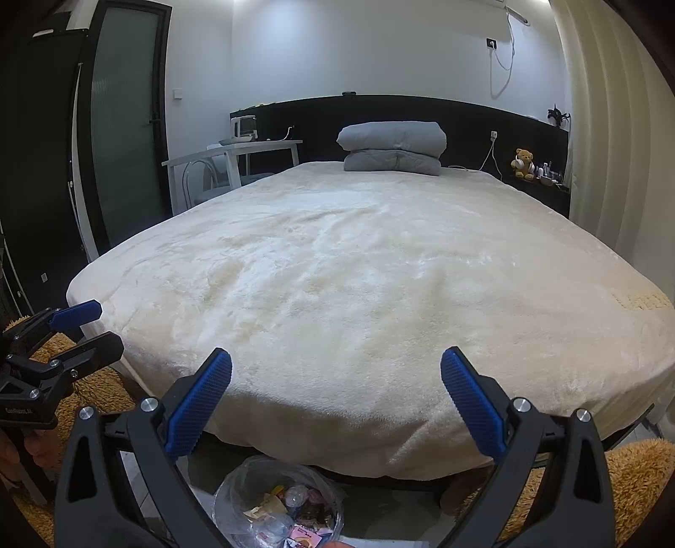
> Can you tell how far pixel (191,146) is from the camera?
Looks like 157.3 cm.
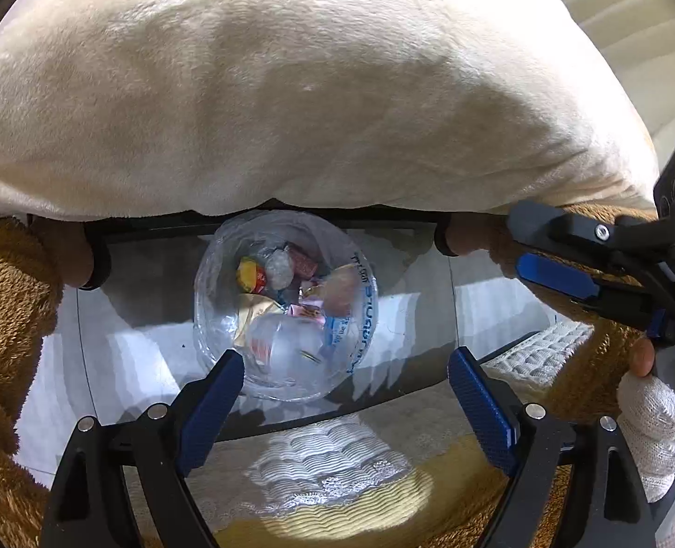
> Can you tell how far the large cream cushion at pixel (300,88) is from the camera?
Looks like 9.2 cm.
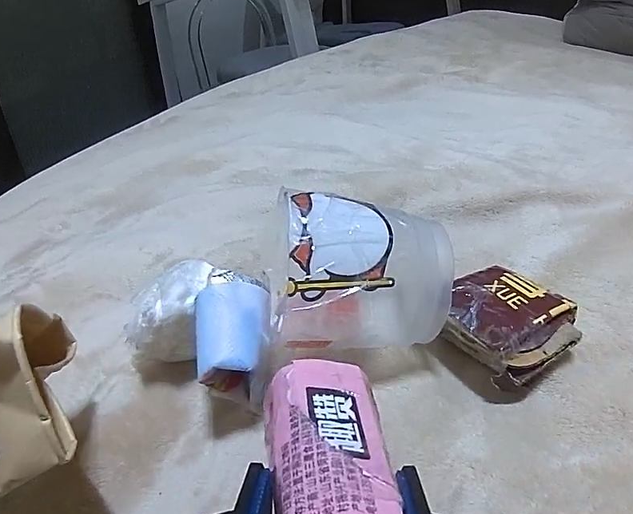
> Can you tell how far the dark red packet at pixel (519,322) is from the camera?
Looks like 19.8 cm.
